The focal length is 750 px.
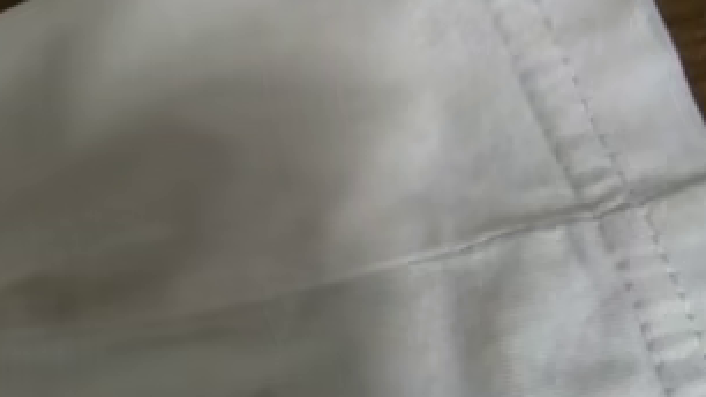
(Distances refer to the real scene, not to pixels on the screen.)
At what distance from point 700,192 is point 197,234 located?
71mm

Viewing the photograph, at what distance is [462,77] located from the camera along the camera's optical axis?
0.110 m

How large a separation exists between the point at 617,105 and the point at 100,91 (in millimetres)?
75

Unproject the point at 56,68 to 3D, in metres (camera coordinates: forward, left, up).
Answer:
(0.110, 0.046, 0.020)

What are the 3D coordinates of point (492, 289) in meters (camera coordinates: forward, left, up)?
(0.109, -0.019, -0.013)

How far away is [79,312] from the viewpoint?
115 mm

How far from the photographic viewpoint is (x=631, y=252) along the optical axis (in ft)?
0.357

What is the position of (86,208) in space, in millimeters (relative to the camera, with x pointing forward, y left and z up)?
(113, 42, -2)

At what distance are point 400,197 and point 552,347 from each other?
0.029m

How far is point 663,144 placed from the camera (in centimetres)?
10.9

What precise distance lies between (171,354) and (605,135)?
7.1 centimetres

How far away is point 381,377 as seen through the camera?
11.0cm

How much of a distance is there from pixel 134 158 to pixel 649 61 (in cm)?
7.5

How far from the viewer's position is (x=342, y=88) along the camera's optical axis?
0.110 m

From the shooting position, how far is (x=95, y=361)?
114 millimetres

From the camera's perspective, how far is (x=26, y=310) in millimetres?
115

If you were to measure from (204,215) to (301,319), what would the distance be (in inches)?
0.84

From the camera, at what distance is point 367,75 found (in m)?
0.110
